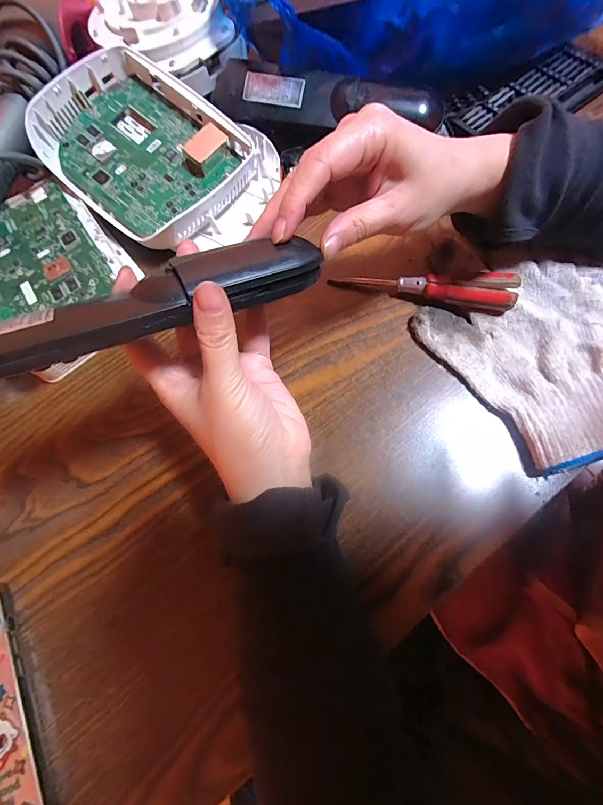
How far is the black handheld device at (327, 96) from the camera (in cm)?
30.8
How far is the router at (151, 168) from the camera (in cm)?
31.7
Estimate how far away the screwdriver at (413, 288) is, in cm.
27.5
